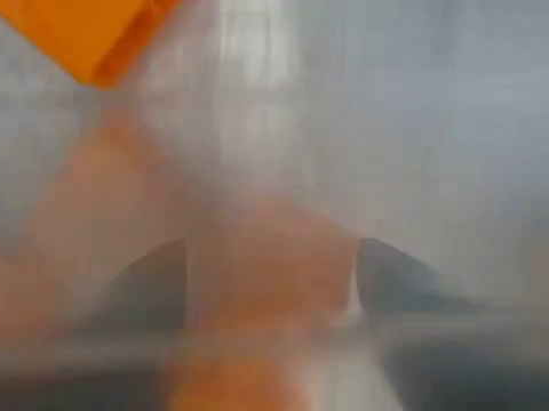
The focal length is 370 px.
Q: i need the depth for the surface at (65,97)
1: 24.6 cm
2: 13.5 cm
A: 2
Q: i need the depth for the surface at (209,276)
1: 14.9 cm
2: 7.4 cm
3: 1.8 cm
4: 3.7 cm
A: 1
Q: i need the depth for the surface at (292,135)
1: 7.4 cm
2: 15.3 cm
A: 2
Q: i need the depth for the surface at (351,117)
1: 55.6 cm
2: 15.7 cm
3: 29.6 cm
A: 2
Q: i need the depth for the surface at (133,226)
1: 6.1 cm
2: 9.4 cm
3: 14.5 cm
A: 3
